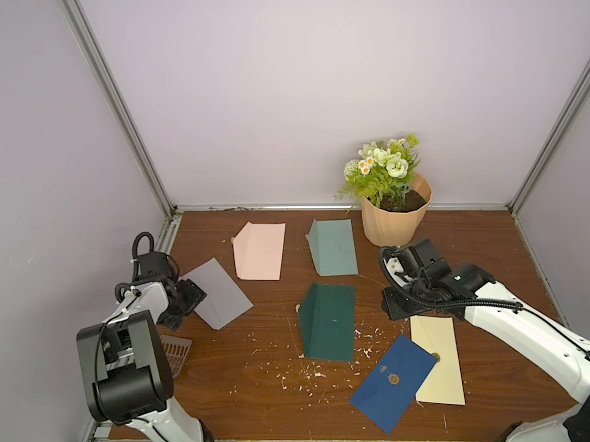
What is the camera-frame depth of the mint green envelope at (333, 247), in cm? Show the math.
Edges: (311, 247), (355, 247)
True span ≈ 13.8 cm
Span in the image = 355 - 311 = 44 px
Focal length ≈ 360 px
Depth = focal length * true span / span in the image = 360 * 13.8 / 44 = 112.9 cm
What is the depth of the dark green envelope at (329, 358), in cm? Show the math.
Edges: (304, 355), (354, 361)
True span ≈ 12.7 cm
Span in the image = sqrt((354 - 304)^2 + (361 - 355)^2) = 50 px
Depth = focal length * true span / span in the image = 360 * 12.7 / 50 = 91.4 cm
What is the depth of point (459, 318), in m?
0.572
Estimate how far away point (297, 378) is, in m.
0.874
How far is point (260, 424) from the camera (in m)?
0.813
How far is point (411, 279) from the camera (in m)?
0.643
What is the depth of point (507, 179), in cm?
116.9
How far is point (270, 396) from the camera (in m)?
0.854
